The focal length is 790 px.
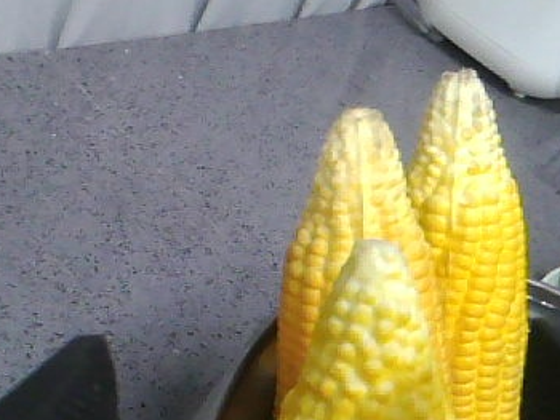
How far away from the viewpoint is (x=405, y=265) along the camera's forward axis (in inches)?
5.84

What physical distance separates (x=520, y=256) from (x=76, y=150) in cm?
30.3

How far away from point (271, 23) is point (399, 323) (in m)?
0.576

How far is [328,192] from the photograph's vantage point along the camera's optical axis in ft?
0.624

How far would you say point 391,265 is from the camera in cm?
14.8

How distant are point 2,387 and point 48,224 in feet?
0.329

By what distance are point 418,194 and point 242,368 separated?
7.0 centimetres

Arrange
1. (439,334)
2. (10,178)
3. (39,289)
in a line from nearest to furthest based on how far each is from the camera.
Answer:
(439,334) → (39,289) → (10,178)

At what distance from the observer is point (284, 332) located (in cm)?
20.1

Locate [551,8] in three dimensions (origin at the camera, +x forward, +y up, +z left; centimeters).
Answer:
(70.7, 18.4, -24.7)

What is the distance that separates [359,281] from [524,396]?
3.8 centimetres

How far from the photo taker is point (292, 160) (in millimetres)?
543

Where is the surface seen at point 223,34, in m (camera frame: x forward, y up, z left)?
(0.639, 0.143, 0.047)

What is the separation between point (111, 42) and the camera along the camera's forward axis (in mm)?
561

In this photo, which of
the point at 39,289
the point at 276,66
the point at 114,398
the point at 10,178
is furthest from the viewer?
the point at 276,66

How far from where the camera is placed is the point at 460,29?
0.760 meters

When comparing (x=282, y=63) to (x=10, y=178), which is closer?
(x=10, y=178)

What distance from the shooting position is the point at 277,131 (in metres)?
0.564

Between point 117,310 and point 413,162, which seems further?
point 117,310

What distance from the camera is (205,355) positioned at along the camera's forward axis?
39.2cm

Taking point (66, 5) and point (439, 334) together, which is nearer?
point (439, 334)

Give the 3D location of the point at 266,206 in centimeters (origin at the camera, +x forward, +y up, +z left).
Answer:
(49.6, 0.2, 0.9)

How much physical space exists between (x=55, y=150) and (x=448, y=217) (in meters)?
0.295
